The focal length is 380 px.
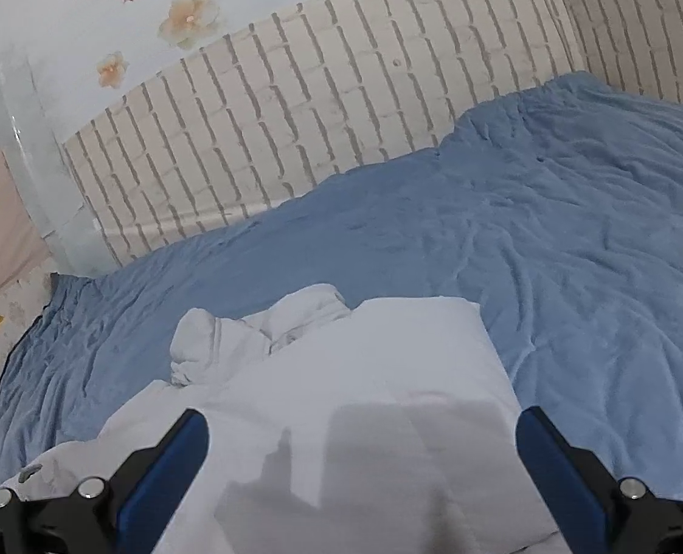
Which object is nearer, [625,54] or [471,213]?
[471,213]

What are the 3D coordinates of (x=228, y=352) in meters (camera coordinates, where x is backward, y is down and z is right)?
(-0.394, 0.081, -0.123)

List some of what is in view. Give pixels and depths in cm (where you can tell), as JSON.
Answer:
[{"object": "blue bed sheet", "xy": [632, 277], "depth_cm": 31.0}, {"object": "pale grey padded jacket", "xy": [359, 435]}, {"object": "brick-pattern wall", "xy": [329, 113], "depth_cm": 111.5}]

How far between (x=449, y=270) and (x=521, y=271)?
9.6 cm

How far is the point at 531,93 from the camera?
95.5 centimetres

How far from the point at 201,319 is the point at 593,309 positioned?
450 mm

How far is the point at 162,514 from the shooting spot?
0.240 feet

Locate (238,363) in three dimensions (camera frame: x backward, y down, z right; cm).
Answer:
(-37.4, 8.8, -10.7)

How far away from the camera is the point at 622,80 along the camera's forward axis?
80.1cm

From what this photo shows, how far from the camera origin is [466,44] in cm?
99.2

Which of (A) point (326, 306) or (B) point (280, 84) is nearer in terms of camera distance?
(A) point (326, 306)

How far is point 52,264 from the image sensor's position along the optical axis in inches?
48.34

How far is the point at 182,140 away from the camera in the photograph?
1.150 meters

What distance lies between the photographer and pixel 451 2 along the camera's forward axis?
3.053 ft

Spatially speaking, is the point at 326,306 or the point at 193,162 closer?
the point at 326,306

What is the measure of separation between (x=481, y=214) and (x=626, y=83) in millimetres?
838

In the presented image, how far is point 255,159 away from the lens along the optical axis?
118.1 cm

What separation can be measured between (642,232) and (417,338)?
362mm
